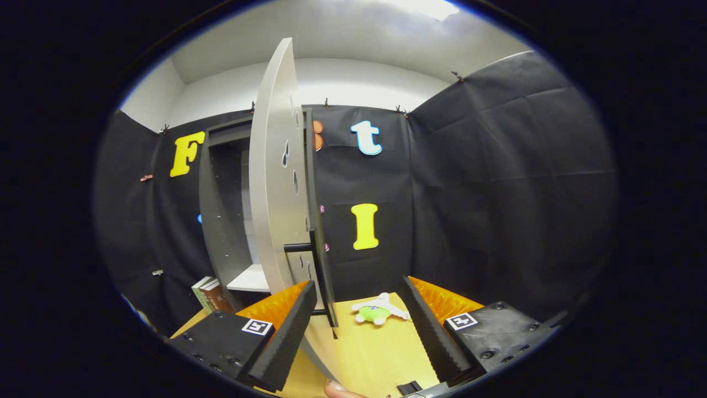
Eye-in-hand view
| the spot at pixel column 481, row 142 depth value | 0.666 meters |
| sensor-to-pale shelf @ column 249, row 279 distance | 0.551 meters |
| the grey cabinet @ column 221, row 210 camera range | 0.544 meters |
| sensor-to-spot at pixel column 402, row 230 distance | 1.206 meters |
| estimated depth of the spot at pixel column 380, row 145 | 1.196 meters |
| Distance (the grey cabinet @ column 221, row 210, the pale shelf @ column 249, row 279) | 0.320 meters |
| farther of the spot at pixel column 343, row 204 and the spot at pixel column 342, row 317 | The spot at pixel column 343, row 204 |
